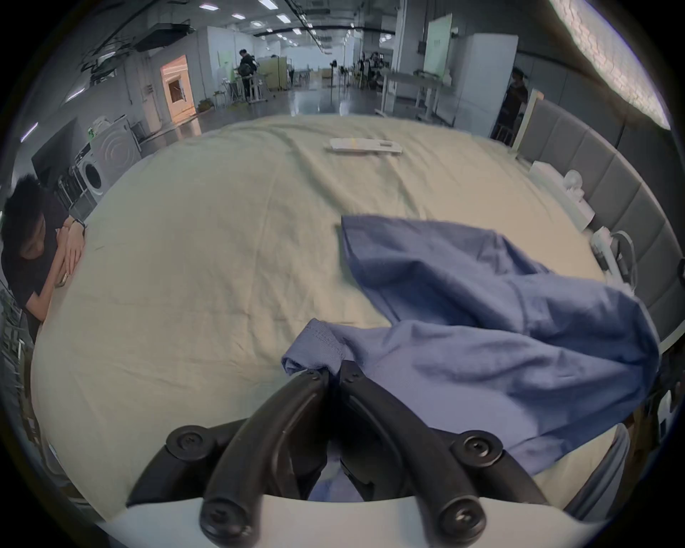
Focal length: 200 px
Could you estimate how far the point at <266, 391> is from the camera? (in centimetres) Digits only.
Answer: 13.6
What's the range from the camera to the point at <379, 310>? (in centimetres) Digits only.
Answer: 18.0
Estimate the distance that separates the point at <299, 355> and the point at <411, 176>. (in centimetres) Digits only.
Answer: 34.1
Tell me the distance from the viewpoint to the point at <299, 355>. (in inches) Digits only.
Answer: 4.4
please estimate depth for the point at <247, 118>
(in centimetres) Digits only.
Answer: 248.5
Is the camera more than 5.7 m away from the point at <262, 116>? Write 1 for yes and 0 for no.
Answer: 0
